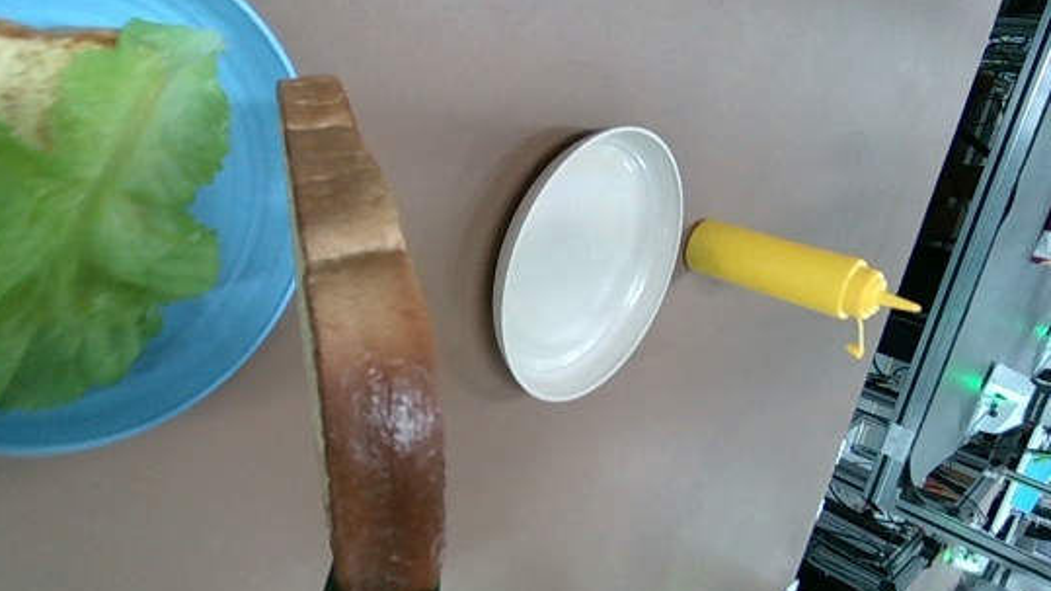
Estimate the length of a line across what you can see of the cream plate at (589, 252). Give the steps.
Actual size: about 20.1 cm
Opposite edges: (530, 391), (645, 129)
Apparent size = sqrt((645 - 530)^2 + (391 - 129)^2) = 286 px
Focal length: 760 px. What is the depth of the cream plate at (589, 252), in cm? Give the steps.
Depth = focal length * actual size / apparent size = 760 * 20.1 / 286 = 53.4 cm
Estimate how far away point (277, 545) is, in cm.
44.7
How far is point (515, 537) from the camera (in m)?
0.636
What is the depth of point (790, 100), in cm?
71.5
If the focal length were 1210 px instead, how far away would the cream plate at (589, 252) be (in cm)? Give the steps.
Depth = focal length * actual size / apparent size = 1210 * 20.1 / 286 = 85.0 cm
